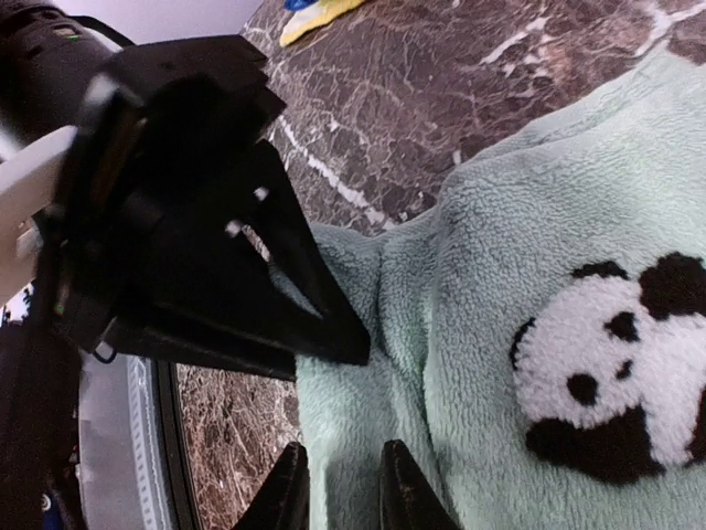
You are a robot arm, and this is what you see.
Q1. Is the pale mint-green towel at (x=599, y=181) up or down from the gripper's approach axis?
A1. up

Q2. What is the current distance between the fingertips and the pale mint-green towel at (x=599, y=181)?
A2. about 4.1 in

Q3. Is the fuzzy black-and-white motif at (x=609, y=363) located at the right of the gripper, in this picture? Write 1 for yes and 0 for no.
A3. 1

